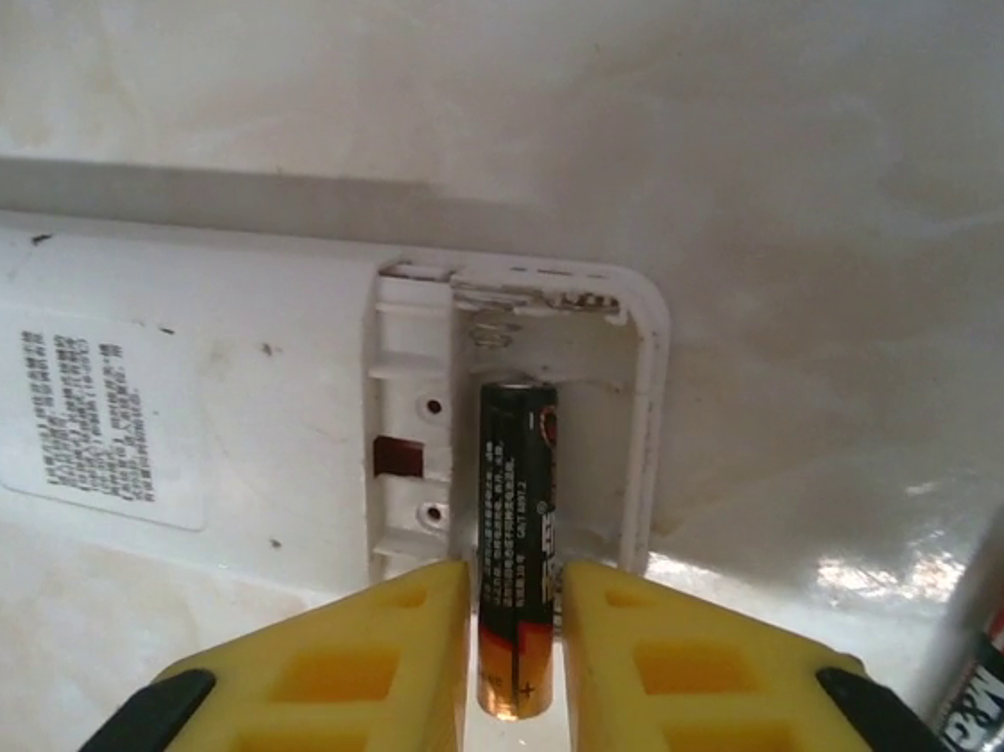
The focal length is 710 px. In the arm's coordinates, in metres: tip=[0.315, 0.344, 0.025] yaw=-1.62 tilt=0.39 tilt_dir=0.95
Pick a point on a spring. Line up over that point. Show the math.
Spring: pixel (494, 332)
Spot straight below the gripper: (519, 591)
Gap right in the picture ≈ -0.007 m
Gap up in the picture ≈ 0.034 m
Picture right, in the arm's axes = (cos(yaw), sin(yaw)) = (cos(-1.62), sin(-1.62)) = (-0.049, -0.999)
Picture up, in the arm's axes = (-sin(yaw), cos(yaw)) = (0.999, -0.049)
Move = gap right * picture right + gap up * picture up = -0.007 * (-0.049, -0.999) + 0.034 * (0.999, -0.049) = (0.034, 0.005) m
Goal = tip + move = (0.315, 0.344) + (0.034, 0.005) = (0.349, 0.349) m
Length of the move = sqrt(0.034^2 + 0.005^2) = 0.034 m
Lined up to begin with (within 0.02 m)? 0.034 >= 0.02, so no
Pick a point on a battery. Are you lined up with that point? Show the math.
Battery: pixel (518, 410)
Spot straight below the gripper: (519, 591)
Gap right in the picture ≈ -0.001 m
Gap up in the picture ≈ 0.025 m
Picture right, in the arm's axes = (cos(yaw), sin(yaw)) = (cos(-1.62), sin(-1.62)) = (-0.049, -0.999)
Picture up, in the arm's axes = (-sin(yaw), cos(yaw)) = (0.999, -0.049)
Move = gap right * picture right + gap up * picture up = -0.001 * (-0.049, -0.999) + 0.025 * (0.999, -0.049) = (0.025, 0.000) m
Goal = tip + move = (0.315, 0.344) + (0.025, 0.000) = (0.340, 0.344) m
Length of the move = sqrt(0.025^2 + 0.000^2) = 0.025 m
Lined up (within 0.02 m)? 0.025 >= 0.02, so no
